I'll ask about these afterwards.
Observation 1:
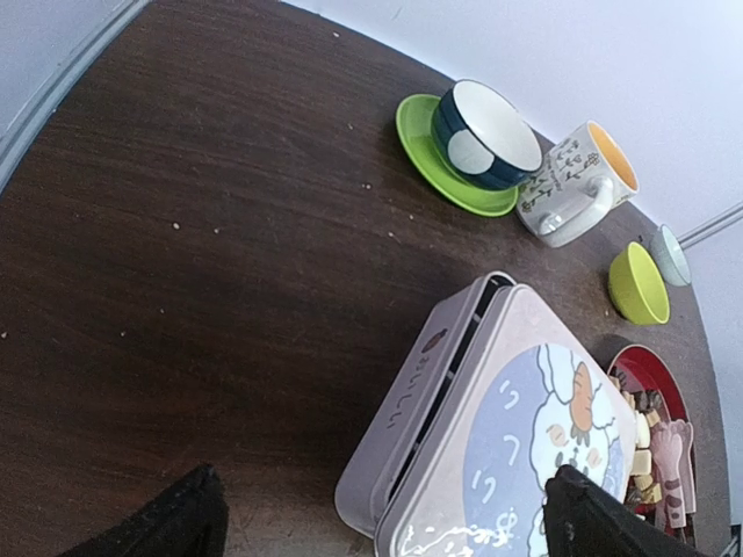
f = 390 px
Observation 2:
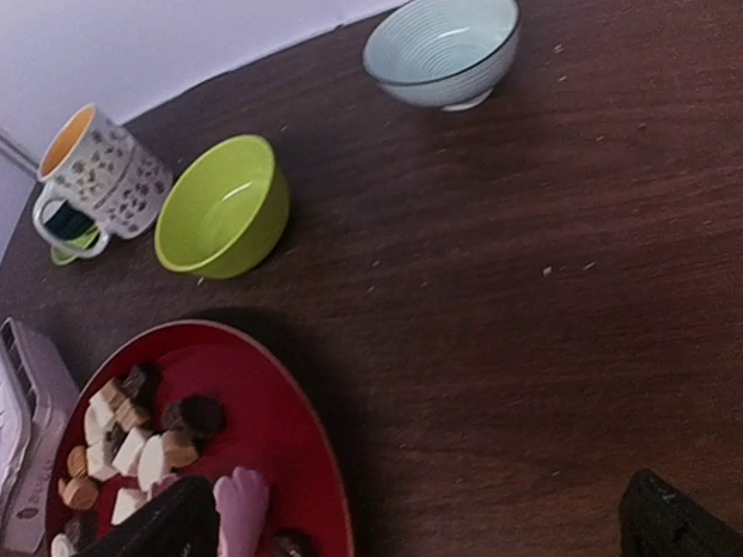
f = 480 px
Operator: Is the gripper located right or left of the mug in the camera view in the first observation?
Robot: left
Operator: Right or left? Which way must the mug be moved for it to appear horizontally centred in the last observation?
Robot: right
